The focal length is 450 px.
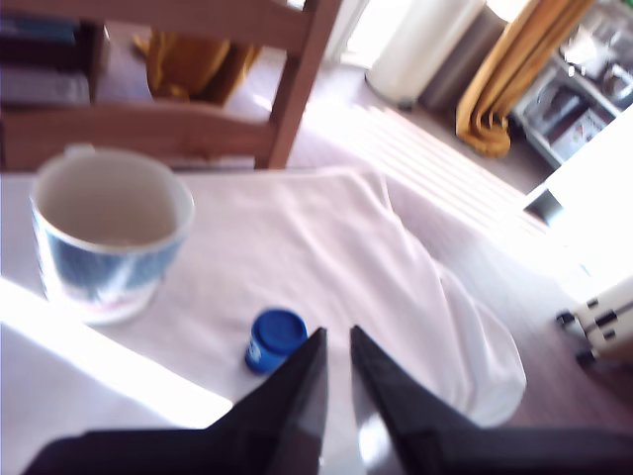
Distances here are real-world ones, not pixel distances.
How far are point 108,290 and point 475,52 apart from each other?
2705 mm

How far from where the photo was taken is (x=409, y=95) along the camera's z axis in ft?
8.348

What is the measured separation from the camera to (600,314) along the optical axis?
1.605 metres

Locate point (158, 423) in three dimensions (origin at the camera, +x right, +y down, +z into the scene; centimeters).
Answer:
(-9.1, 10.6, 25.5)

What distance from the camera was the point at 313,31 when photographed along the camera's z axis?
43.5 centimetres

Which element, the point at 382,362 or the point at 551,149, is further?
the point at 551,149

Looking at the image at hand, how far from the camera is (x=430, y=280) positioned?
1.465 feet

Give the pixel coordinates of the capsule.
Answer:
[274, 339]

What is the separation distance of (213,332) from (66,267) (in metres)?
0.108

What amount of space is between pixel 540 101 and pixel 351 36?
1562 millimetres

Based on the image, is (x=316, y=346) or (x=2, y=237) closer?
(x=316, y=346)

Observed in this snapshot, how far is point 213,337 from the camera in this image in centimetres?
30.2

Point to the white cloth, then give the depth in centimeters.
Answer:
[326, 256], 40.9 centimeters

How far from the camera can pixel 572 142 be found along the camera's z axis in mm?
2988

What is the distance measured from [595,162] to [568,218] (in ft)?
0.997

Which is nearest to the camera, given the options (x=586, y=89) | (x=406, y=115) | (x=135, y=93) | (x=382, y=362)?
(x=382, y=362)

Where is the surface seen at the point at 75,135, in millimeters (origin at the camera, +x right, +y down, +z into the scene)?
(-215, -89, 396)

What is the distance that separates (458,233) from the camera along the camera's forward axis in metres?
1.783

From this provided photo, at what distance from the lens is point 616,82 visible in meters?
2.641
